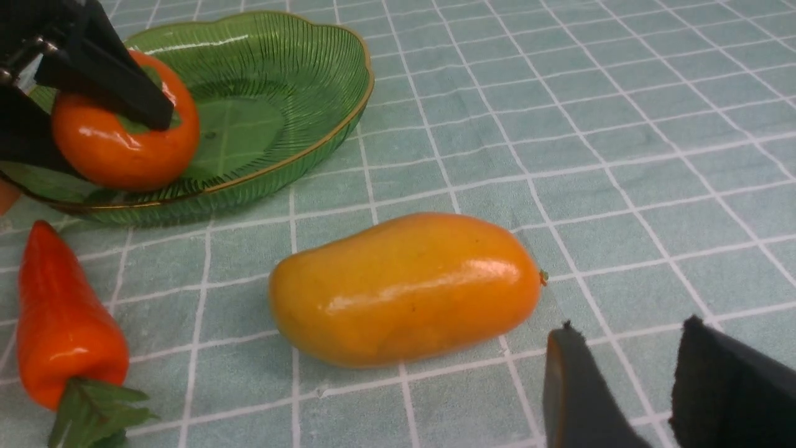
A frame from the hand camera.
- Where along the depth axis is the mango at [415, 288], counting from the camera, in centimeters? No need to be exact.
- about 23cm
- Could you tell me how long the mango at [415, 288] is in the real world, in centimeters? No need to be exact.
- about 11cm
- Planning a pinch grasp on the mango at [415, 288]: how wide is it, in centimeters? No need to be exact.
- about 6cm
